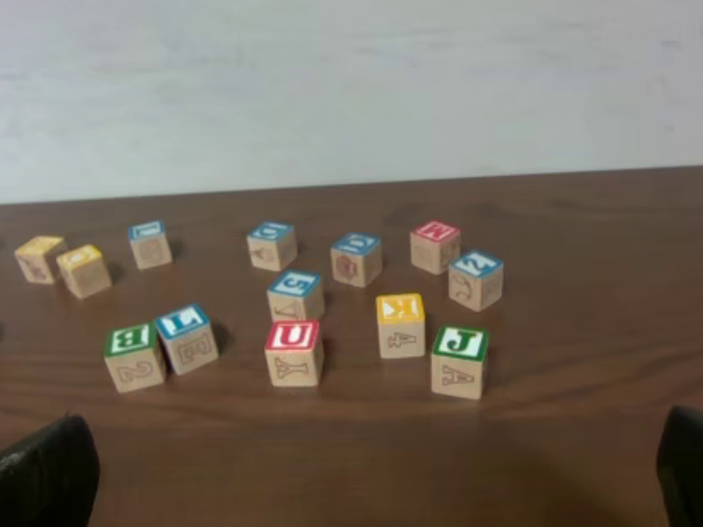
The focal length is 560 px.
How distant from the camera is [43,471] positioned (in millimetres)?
79

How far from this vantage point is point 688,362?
334 millimetres

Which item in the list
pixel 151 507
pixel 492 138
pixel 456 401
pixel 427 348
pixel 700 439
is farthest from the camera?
pixel 492 138

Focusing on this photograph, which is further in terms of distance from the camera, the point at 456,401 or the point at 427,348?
the point at 427,348

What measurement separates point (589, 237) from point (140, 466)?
0.389 m

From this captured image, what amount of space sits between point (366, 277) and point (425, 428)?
0.504ft

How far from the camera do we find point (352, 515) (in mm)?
268

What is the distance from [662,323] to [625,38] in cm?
33.3

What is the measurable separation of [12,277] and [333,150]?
33.8cm

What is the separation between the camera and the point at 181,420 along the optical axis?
0.336 meters

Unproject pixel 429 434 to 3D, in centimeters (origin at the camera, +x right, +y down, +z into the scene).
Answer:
(4.4, 9.5, 30.7)

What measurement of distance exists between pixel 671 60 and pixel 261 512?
1.902 ft

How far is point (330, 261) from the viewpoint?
48.0 centimetres

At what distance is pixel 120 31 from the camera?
559 millimetres

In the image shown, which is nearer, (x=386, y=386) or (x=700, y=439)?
(x=700, y=439)

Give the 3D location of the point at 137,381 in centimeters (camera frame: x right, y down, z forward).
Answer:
(-13.7, 7.6, 35.9)

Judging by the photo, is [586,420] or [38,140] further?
[38,140]

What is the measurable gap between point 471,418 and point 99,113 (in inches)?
20.19

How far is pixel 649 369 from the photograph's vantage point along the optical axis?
0.333 m

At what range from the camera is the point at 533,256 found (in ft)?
1.504

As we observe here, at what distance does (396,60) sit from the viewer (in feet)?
1.864

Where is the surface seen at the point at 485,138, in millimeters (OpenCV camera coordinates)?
(149, -138, 610)

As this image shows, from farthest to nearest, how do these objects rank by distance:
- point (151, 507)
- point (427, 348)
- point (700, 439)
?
point (427, 348) > point (151, 507) > point (700, 439)
